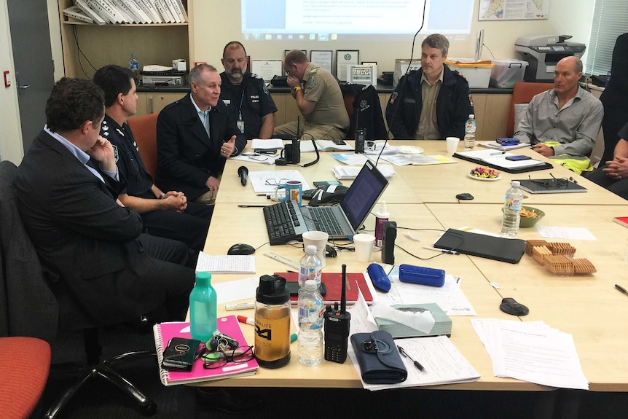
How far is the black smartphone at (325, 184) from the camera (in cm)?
274.8
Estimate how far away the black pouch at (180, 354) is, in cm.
126.8
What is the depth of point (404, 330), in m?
1.43
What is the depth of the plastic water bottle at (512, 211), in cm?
212.9
